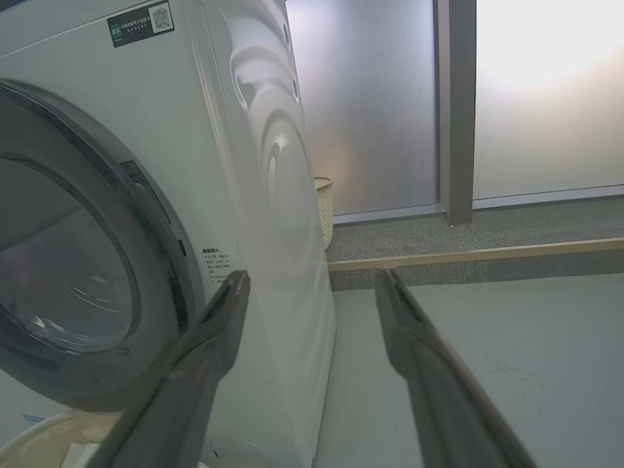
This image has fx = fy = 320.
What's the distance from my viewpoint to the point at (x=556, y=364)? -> 0.745 m
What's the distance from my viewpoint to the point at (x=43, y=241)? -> 0.488 m
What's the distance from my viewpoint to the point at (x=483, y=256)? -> 1.044 m
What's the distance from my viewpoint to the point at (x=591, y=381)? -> 0.684 m
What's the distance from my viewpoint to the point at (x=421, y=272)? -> 1.101 m
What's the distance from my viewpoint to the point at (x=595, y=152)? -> 1.162 m
